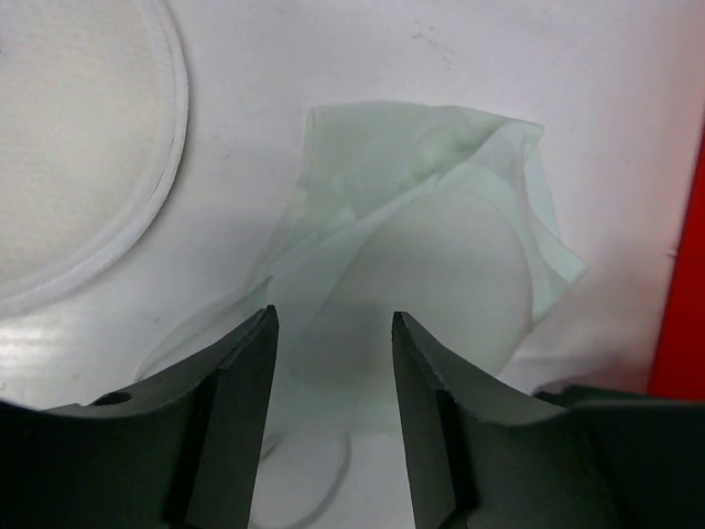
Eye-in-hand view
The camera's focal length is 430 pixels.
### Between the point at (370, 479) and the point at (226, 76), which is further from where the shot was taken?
the point at (370, 479)

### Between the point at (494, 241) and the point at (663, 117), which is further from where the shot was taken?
the point at (663, 117)

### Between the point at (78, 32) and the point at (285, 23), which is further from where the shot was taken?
the point at (285, 23)

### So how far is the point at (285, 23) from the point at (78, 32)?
3.1 in

